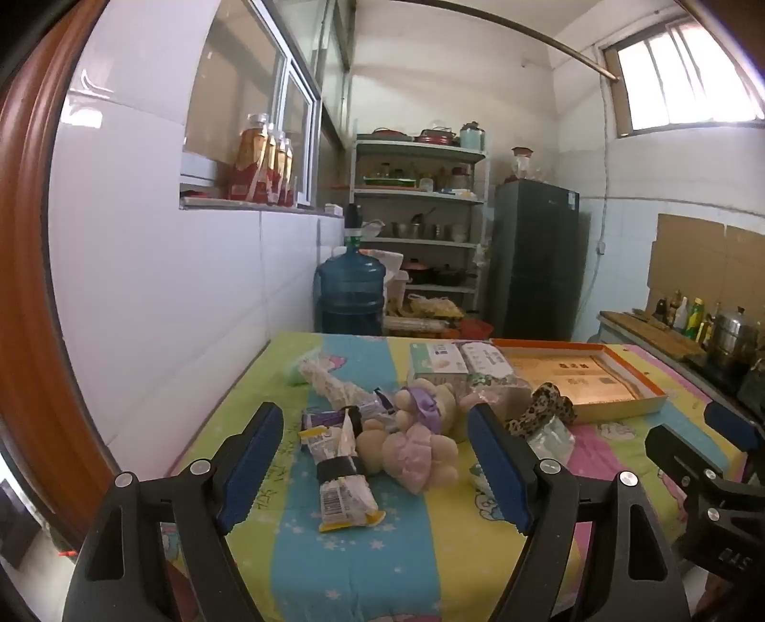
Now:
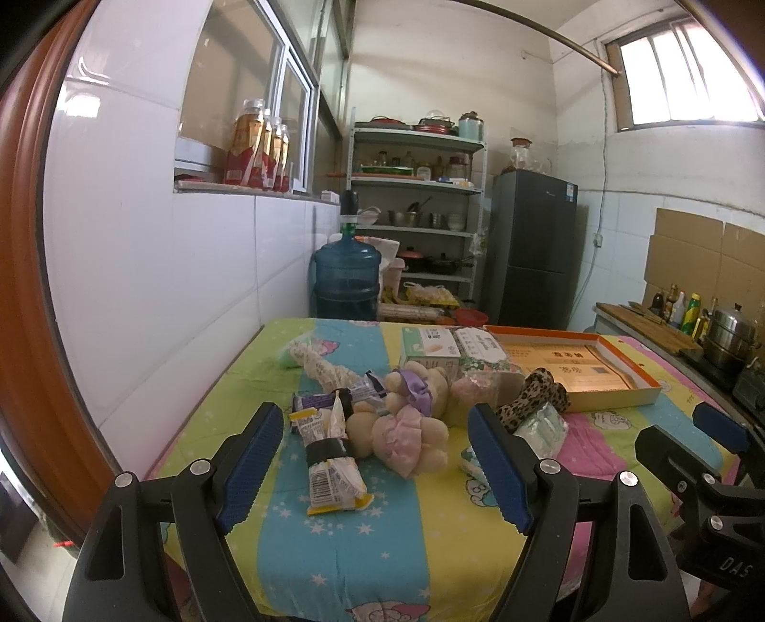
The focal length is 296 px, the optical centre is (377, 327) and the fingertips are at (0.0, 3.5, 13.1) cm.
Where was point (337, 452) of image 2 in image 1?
[348, 470]
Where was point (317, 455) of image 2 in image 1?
[328, 473]
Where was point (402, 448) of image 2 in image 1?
[413, 465]
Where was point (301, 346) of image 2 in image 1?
[310, 363]
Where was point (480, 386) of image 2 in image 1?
[489, 402]
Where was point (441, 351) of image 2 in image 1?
[448, 367]
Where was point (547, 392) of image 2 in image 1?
[554, 406]
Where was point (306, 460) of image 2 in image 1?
[317, 478]
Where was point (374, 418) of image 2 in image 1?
[384, 435]
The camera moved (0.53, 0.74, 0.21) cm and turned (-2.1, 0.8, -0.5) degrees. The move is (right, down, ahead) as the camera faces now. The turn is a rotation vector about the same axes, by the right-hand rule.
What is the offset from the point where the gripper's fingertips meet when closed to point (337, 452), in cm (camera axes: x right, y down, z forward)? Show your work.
Same point in image 1: (348, 470)
Lens distortion: small
Corrected for the turn = (348, 470) rotated by (2.1, -0.8, 0.5) degrees = (343, 457)
Parallax in x = 343 − 337 = 6 px, too small to triangulate
Depth ≈ 23.8 cm
Right of the camera ≈ -3.5 cm
Down from the camera ≈ 10.8 cm
From the fingertips = (right, down, depth) − fingertips = (-3.5, 10.8, 23.8) − (0.0, 3.5, 13.1) = (-3.5, 7.3, 10.7) cm
Between the fingers? no
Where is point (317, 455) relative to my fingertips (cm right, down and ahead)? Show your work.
Same point in image 1: (328, 473)
Lens distortion: too large to triangulate
Depth ≈ 23.5 cm
Right of the camera ≈ -5.2 cm
Down from the camera ≈ 11.1 cm
From the fingertips = (right, down, depth) − fingertips = (-5.2, 11.1, 23.5) − (0.0, 3.5, 13.1) = (-5.2, 7.6, 10.4) cm
Between the fingers? no
